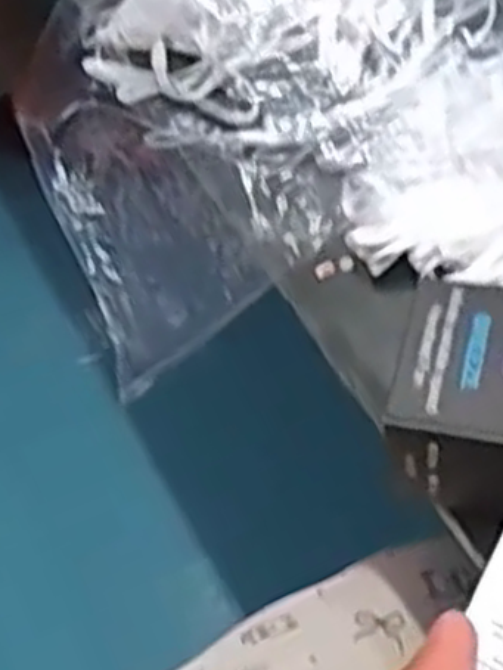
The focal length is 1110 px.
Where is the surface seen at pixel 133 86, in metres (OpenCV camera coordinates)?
(-0.057, -0.122, 0.556)

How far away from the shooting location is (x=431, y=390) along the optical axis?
0.372 meters

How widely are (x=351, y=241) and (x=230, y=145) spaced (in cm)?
8.5

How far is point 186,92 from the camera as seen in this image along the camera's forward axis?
1.802 ft

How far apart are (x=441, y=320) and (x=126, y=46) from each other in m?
0.246

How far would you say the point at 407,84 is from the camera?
0.496 metres

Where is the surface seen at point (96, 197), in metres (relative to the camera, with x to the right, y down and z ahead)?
(-0.074, -0.067, 0.550)

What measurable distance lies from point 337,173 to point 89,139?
0.135m

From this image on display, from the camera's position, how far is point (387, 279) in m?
0.479

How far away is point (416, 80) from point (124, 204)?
0.149 m

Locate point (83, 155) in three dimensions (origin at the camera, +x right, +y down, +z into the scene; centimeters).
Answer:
(-8.1, -8.7, 55.4)

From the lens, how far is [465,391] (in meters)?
0.367

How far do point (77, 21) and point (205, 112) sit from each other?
7.6cm

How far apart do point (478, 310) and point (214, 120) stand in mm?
204

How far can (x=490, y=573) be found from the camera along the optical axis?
11.50 inches

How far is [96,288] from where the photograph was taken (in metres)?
0.532

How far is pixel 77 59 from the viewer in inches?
22.05

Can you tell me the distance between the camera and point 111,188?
544 mm
